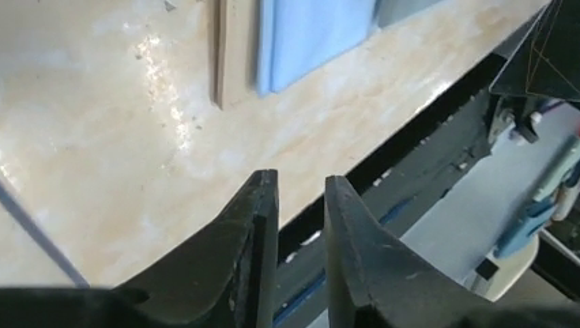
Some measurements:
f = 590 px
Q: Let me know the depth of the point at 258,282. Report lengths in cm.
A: Looks like 11 centimetres.
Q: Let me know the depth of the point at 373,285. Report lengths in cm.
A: Looks like 8 centimetres.
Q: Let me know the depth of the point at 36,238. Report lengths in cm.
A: Looks like 20 centimetres.
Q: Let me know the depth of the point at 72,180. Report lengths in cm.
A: Looks like 19 centimetres.
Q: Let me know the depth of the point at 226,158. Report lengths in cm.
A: Looks like 25 centimetres.
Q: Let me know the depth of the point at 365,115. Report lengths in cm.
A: Looks like 32 centimetres.
